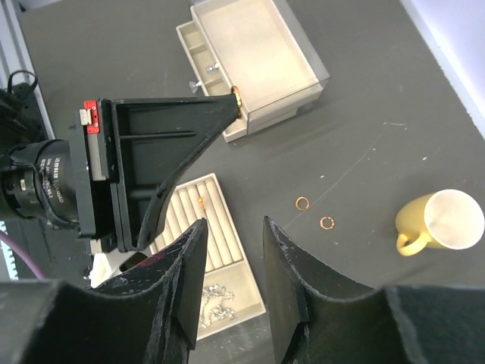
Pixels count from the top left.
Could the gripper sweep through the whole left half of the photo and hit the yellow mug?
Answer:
no
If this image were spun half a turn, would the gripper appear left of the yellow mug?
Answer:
no
